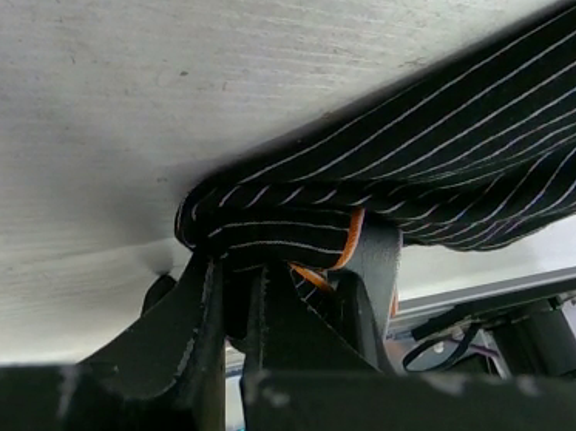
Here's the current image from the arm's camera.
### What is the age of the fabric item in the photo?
The photo does not show how old the fabric item is, so its age cannot be determined.

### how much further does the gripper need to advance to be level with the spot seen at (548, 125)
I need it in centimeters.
1.0

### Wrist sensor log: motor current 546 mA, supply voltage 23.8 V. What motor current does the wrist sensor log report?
546 mA.

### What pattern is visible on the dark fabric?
The dark fabric has thin, light-coloured stripes.

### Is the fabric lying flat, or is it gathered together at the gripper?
The fabric is gathered into a bunched, folded shape at the gripper and fans out away from it.

